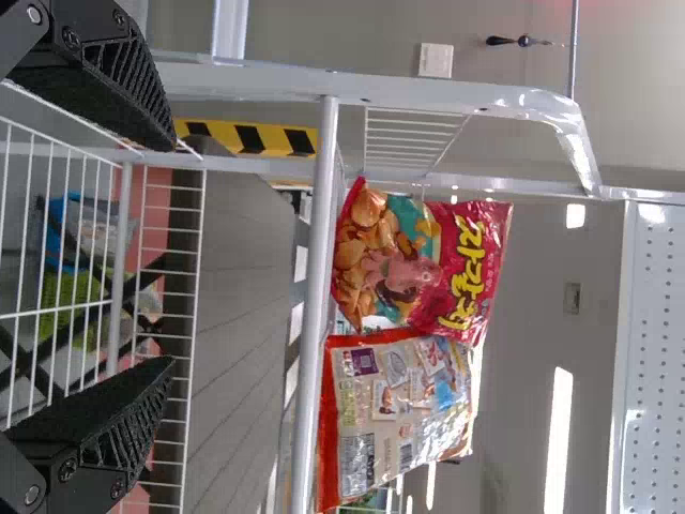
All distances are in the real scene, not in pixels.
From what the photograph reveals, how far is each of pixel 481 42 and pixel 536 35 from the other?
0.20 m

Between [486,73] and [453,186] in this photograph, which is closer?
[453,186]

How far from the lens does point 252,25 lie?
5.131 ft

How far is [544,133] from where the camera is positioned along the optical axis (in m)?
1.49

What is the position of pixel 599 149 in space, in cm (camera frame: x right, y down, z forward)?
(91.1, -36.5, 146.9)

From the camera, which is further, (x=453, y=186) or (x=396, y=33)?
(x=396, y=33)

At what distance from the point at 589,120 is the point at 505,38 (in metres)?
0.42

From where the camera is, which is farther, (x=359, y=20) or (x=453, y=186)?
(x=359, y=20)

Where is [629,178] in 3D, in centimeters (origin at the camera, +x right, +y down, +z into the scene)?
(109.9, -28.5, 158.8)

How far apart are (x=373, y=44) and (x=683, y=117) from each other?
1114mm

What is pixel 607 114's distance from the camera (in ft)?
4.82

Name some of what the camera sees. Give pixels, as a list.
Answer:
- orange-edged bag (396, 419)
- red bag (423, 262)

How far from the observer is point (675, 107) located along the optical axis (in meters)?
1.45

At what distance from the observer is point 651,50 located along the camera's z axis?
4.795 feet

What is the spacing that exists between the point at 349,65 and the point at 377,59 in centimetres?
10.4

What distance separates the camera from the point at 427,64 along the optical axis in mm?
1512

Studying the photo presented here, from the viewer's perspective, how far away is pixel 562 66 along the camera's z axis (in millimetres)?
1482

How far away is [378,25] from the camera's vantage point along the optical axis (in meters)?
1.53
